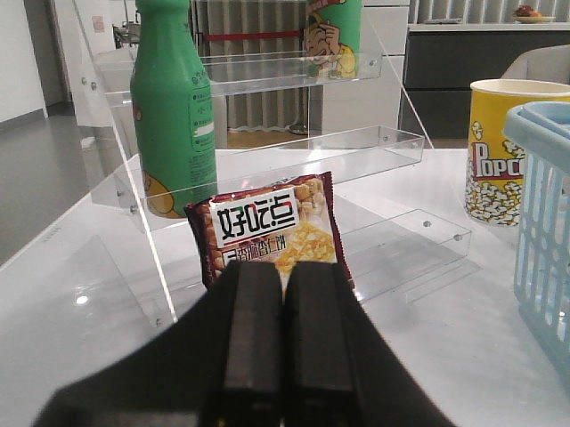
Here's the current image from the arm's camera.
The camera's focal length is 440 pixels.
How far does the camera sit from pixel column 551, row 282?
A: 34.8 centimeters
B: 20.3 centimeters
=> A
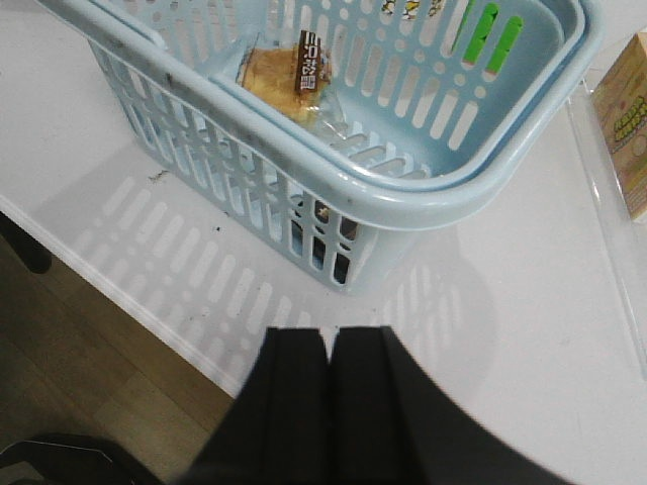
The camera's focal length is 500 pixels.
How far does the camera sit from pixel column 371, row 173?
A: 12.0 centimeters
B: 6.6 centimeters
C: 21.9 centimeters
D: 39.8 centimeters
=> C
